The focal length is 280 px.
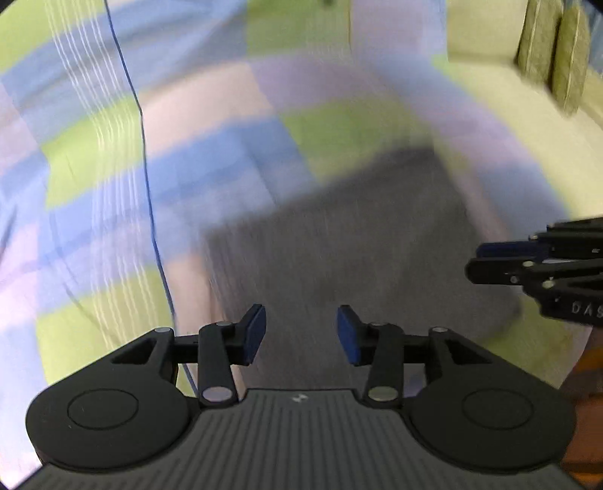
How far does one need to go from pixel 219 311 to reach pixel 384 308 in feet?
0.381

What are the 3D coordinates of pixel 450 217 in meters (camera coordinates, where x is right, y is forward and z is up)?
(0.131, 0.220, 0.024)

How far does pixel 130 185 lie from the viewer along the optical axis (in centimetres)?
23.7

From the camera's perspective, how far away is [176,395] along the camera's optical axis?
0.057 meters

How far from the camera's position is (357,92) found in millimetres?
300

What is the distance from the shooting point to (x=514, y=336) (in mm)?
170

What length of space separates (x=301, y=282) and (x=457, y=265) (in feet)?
0.415

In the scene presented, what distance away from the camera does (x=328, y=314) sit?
18.7 centimetres

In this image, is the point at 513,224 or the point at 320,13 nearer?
the point at 513,224

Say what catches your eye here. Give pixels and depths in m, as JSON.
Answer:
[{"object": "folded grey cotton garment", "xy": [362, 245], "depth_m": 0.209}, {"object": "checked bedsheet", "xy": [94, 189], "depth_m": 0.237}, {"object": "pale green upholstered sofa", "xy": [486, 42], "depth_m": 0.481}]

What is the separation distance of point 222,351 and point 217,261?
0.135 m

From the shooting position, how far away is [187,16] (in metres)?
0.253

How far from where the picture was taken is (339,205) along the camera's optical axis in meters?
0.225

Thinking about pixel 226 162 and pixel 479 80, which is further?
pixel 479 80

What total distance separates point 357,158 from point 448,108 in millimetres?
175

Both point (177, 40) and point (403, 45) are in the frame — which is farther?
point (403, 45)

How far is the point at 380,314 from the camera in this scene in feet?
0.606

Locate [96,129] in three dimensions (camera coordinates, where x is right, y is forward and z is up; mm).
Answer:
(-284, 285, 159)
